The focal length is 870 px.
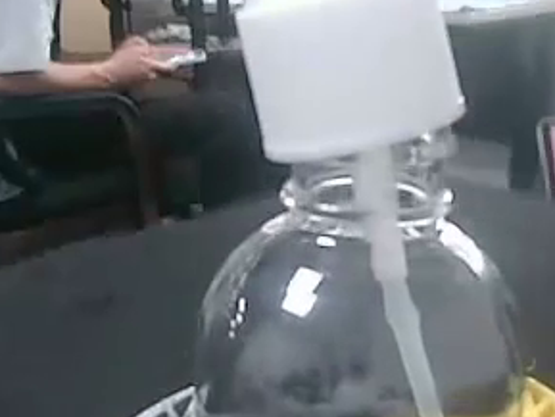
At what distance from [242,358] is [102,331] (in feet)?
0.73

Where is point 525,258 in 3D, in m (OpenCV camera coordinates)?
(0.107, 0.021, 0.370)

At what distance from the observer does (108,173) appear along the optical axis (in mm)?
1380

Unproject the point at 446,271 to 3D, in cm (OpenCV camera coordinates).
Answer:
(2.0, 0.8, 10.3)

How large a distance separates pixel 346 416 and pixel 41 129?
1275mm

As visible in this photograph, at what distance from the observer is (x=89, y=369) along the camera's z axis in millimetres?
291

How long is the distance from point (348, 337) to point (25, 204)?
4.202 feet

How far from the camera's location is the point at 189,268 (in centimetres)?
37.3

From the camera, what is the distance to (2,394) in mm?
278

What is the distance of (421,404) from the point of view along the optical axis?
0.325ft

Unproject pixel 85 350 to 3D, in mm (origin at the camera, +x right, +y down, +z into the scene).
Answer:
(-66, 49, 305)

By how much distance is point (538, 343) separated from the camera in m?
0.30

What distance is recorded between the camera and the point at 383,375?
99 mm

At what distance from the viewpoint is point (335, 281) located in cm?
10.1

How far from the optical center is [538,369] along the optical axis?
0.913 feet
